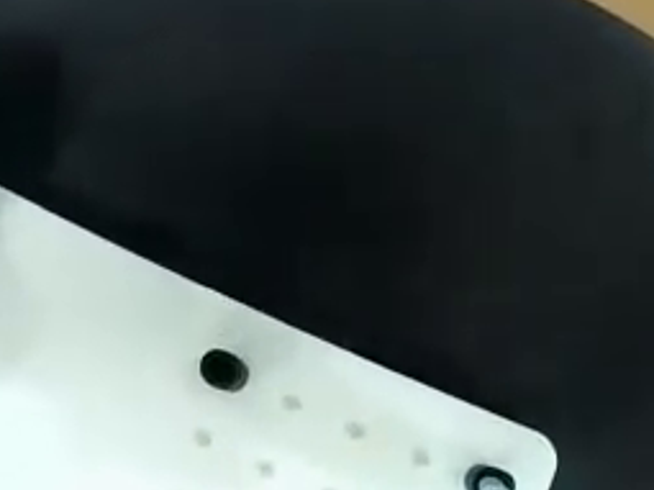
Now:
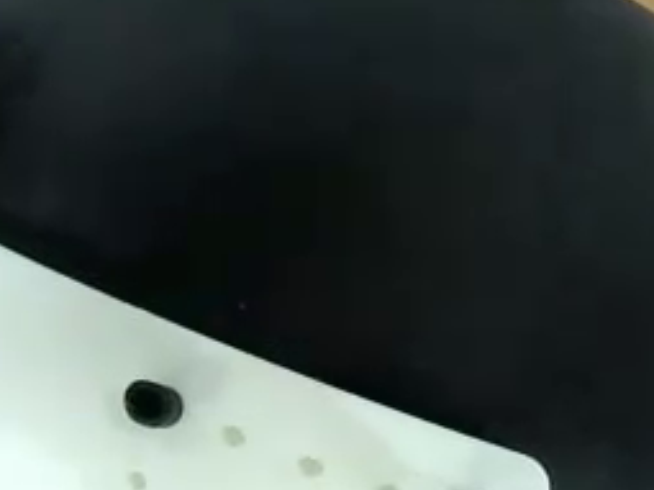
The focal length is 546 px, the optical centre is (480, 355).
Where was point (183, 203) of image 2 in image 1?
[253, 203]
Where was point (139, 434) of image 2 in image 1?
[209, 397]
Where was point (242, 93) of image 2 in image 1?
[306, 110]
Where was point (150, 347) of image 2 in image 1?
[221, 323]
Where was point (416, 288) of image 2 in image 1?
[453, 286]
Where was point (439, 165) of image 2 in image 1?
[476, 182]
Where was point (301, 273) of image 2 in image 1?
[355, 268]
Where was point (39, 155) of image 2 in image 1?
[118, 150]
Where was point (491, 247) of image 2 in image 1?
[517, 255]
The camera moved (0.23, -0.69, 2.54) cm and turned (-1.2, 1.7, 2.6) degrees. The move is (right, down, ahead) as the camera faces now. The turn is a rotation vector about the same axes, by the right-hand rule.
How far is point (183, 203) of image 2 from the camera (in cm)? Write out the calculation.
In image 1: (253, 203)
Lens distortion: too large to triangulate
Depth ≈ 12.8 cm
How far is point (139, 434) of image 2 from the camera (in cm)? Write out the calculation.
In image 1: (209, 397)
Lens distortion: too large to triangulate
Depth ≈ 11.3 cm
